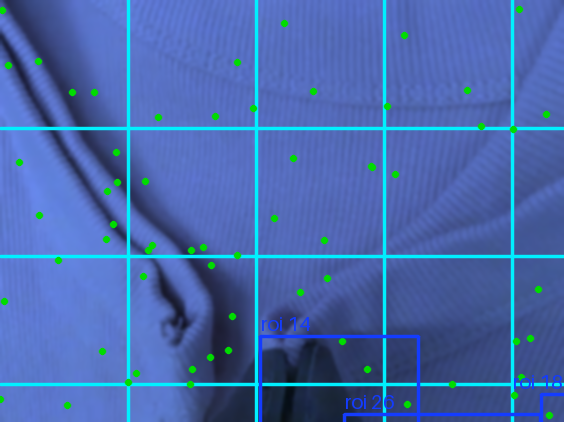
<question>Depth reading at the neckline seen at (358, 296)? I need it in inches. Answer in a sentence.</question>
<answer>The z-distance from the camera to the neckline seen at (358, 296) is 5.9 in.</answer>
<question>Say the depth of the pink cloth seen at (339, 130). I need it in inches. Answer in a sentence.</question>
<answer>The depth of the pink cloth seen at (339, 130) is 6.4 in.</answer>
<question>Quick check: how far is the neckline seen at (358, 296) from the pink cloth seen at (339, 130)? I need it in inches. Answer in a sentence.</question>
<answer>The distance separating the neckline seen at (358, 296) and the pink cloth seen at (339, 130) is roughly 1.4 in.</answer>
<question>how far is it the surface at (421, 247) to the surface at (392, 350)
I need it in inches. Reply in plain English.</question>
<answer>Straight-line distance, the surface at (421, 247) to the surface at (392, 350): 1.0 in.</answer>
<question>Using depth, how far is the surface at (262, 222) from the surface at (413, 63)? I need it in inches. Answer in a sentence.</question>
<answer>The estimated distance from the surface at (413, 63) to the surface at (262, 222) is 1.9 in.</answer>
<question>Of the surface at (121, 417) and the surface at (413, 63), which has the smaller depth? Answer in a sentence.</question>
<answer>In this photo, of the surface at (121, 417) and the surface at (413, 63), the one closer to the camera is the surface at (413, 63).</answer>
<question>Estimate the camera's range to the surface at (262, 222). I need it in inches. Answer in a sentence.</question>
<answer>The camera is separated from the surface at (262, 222) by 6.7 in.</answer>
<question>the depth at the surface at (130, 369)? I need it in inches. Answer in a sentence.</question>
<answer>The range from the camera to the surface at (130, 369) is 7.4 in.</answer>
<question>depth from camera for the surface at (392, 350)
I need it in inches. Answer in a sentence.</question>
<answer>From the lens, the surface at (392, 350) is about 6.1 in away.</answer>
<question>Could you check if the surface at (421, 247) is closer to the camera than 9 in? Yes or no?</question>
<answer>yes</answer>
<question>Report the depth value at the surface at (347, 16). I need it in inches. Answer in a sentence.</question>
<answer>The camera depth at the surface at (347, 16) is 6.2 in.</answer>
